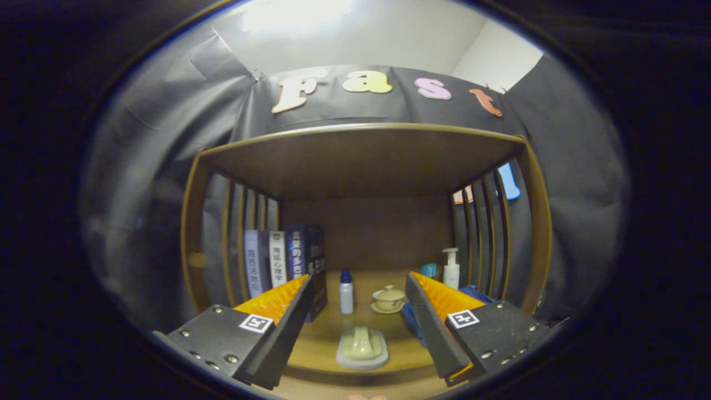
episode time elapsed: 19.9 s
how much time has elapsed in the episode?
19.9 s
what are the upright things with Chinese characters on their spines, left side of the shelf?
books
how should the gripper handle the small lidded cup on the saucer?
Grip it gently and keep it level so the lid doesn't slide off.
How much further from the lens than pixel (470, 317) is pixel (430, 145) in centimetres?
How much farther pixel (430, 145) is than pixel (470, 317) from the camera: 17.8 cm.
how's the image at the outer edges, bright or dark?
dark, black vignette
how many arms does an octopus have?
eight
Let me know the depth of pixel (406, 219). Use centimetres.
Pixel (406, 219) sits 52.1 cm from the camera.
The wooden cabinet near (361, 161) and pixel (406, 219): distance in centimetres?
From the wooden cabinet near (361, 161) to pixel (406, 219) it is 29.5 cm.
